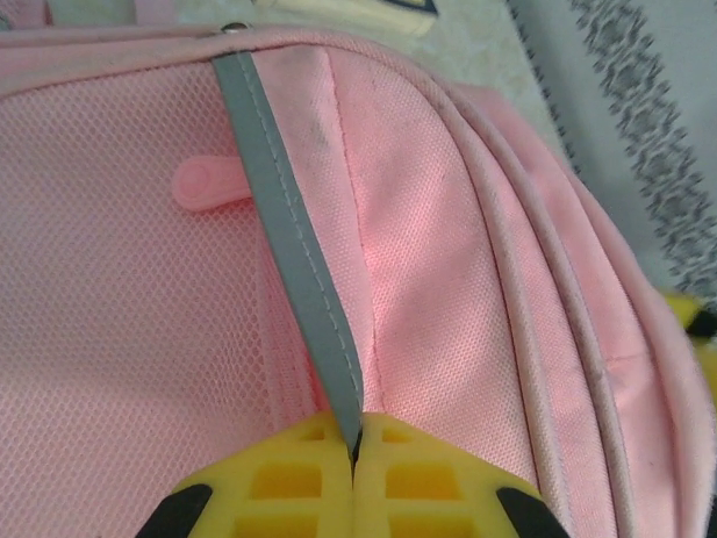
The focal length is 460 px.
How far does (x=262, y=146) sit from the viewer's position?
0.307 ft

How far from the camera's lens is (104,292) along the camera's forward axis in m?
0.111

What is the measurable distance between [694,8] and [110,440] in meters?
0.679

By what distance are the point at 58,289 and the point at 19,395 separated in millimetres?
27

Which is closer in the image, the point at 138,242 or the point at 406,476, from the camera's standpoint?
the point at 406,476

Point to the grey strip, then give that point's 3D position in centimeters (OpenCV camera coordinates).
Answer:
(294, 256), at (-1.2, -0.2, 8.8)

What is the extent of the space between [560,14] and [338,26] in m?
0.367

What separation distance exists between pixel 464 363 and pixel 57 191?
0.369 feet

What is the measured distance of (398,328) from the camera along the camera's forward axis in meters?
0.129

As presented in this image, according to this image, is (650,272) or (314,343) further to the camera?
(650,272)

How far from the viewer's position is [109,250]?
4.37 inches

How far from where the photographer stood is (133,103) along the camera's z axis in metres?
0.108

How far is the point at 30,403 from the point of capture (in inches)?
4.20

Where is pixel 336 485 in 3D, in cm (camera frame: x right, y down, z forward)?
(-0.3, 3.1, 6.4)

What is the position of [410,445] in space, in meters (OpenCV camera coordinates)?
(0.009, 0.030, 0.076)

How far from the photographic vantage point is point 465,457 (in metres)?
0.073

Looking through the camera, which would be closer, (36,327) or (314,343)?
(314,343)

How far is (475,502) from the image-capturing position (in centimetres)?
6.0
